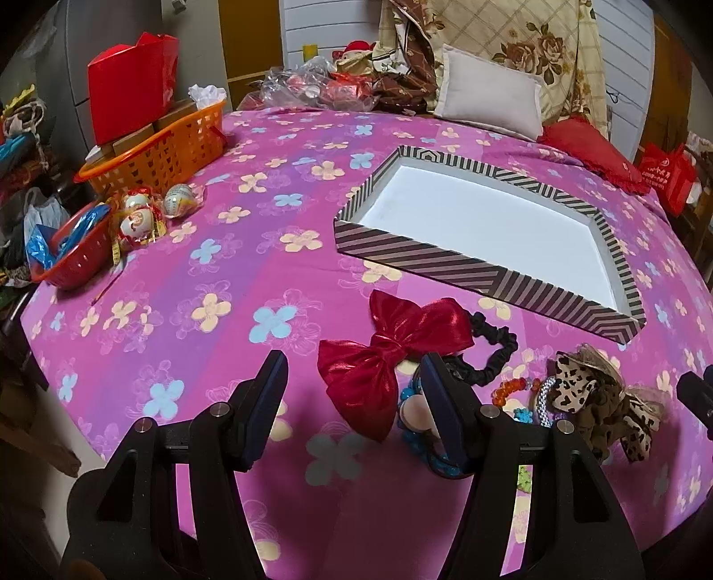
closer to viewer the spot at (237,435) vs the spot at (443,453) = The spot at (237,435)
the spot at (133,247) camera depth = 28 cm
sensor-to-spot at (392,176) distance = 36 cm
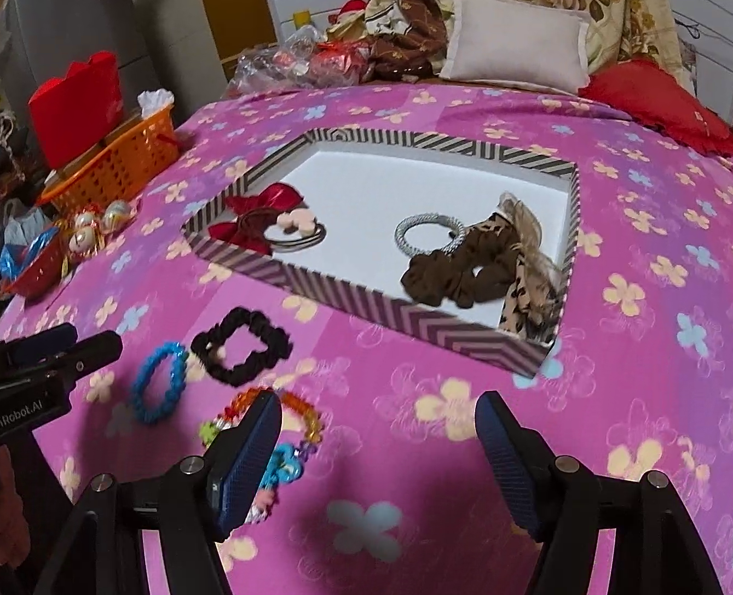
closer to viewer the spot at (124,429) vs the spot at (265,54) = The spot at (124,429)
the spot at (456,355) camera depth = 20 cm
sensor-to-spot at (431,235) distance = 27 cm
